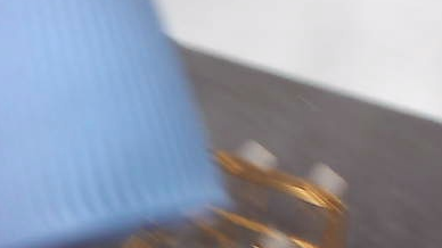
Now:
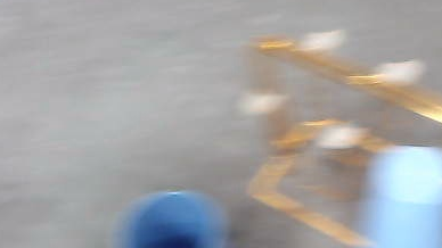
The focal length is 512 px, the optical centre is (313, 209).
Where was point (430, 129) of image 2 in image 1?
[282, 207]
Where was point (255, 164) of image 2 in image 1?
[115, 243]
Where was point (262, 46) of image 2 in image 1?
hidden
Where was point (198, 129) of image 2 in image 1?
hidden
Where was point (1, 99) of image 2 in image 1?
out of view
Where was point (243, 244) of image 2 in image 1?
out of view
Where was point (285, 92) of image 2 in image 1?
hidden
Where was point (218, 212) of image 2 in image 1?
out of view
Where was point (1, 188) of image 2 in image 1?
out of view
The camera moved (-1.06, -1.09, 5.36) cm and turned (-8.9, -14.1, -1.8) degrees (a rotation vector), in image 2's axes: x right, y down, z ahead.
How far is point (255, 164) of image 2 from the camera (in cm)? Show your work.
Match in image 1: (115, 243)
Lens distortion: small
Without the rotation = (115, 243) rotated by (8.9, 14.1, 1.8) degrees = (250, 159)
Disparity in x = 250 - 255 = -5 px, too small to triangulate
Depth by eye ≈ 59.6 cm
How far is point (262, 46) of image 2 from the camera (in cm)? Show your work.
Match in image 1: hidden, so can't triangulate
Depth by eye ≈ 46.1 cm
